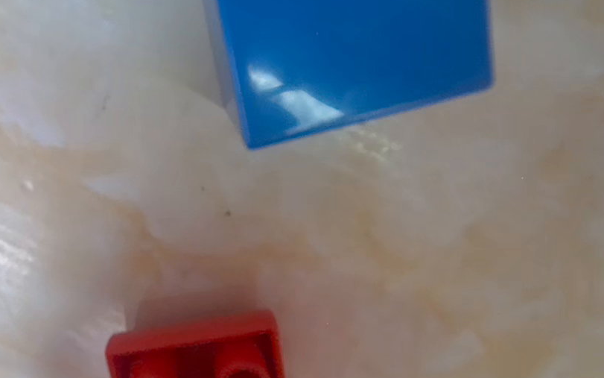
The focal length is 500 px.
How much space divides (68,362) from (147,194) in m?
0.042

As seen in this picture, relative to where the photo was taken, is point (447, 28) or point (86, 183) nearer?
point (447, 28)

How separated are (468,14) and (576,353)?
8.7cm

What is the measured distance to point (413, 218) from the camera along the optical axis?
112 millimetres

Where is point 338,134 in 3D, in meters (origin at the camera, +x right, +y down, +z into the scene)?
(0.006, -0.010, 0.103)

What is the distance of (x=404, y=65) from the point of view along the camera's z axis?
0.229 ft

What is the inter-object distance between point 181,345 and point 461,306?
0.061 m

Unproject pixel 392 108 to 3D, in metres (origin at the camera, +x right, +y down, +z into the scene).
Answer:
(0.011, -0.010, 0.072)

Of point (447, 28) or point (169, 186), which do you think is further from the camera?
point (169, 186)

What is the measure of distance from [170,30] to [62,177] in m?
0.034

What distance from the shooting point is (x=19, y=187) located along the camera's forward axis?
9.0 cm

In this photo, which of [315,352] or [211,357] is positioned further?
[315,352]

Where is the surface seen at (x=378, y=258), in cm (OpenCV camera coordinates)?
(1.4, 1.3, 11.3)

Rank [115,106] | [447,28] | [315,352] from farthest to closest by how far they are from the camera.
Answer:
[315,352], [115,106], [447,28]

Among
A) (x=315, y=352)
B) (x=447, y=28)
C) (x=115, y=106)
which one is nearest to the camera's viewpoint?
(x=447, y=28)

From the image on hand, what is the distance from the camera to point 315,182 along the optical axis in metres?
0.105

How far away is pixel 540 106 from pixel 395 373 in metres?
0.058

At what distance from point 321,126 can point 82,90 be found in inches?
1.90

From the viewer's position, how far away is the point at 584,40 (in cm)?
10.9

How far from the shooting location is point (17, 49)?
0.083 meters

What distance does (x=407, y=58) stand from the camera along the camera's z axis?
70mm

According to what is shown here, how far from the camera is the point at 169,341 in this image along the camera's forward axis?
0.089m

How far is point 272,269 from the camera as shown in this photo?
0.356 ft
